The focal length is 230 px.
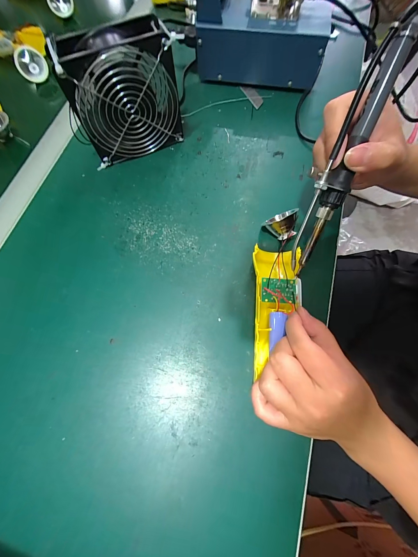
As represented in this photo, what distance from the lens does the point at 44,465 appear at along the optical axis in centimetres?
21.6

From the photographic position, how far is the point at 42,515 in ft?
0.67

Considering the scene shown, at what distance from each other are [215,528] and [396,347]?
314mm

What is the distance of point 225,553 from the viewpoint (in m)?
0.20

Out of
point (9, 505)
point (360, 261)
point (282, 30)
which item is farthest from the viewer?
point (360, 261)

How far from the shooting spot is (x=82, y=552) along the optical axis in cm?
19.6

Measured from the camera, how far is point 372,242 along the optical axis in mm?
1059

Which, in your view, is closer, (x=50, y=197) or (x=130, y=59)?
(x=130, y=59)

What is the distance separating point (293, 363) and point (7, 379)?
0.936 ft

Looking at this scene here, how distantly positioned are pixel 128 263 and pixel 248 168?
0.680 feet

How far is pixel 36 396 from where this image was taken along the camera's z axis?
23.7 cm

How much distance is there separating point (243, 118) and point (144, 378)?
38.3 cm

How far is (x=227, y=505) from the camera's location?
8.32 inches

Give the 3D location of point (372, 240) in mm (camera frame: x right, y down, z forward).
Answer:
(745, -171, 1056)

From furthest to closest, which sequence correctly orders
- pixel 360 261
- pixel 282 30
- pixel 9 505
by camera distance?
1. pixel 360 261
2. pixel 282 30
3. pixel 9 505

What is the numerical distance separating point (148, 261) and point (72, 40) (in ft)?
0.75

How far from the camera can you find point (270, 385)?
0.18 metres

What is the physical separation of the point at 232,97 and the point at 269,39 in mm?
77

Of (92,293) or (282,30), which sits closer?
(92,293)

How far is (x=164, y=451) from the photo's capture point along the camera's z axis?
21.9 centimetres

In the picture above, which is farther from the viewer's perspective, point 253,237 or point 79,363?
point 253,237

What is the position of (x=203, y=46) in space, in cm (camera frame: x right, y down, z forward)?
(-0.8, -32.9, 32.9)

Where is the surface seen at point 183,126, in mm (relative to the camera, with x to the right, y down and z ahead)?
(-38, -230, 351)
